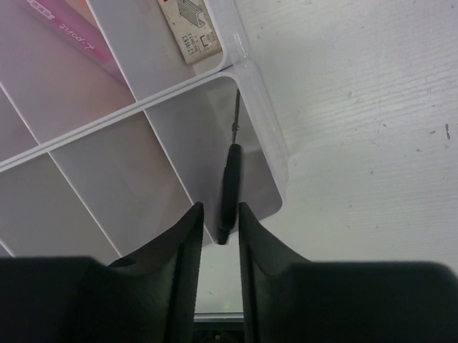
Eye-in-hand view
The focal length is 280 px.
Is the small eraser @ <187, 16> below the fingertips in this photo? No.
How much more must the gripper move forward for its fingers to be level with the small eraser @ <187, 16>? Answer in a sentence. In the pointing direction, the distance still to close between the jaws and the small eraser @ <187, 16> is 12.0 cm.
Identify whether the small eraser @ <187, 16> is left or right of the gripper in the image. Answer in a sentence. In the photo, the small eraser @ <187, 16> is found to the left of the gripper.
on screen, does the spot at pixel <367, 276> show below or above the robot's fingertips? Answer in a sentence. In the image, the spot at pixel <367, 276> is below the robot's fingertips.
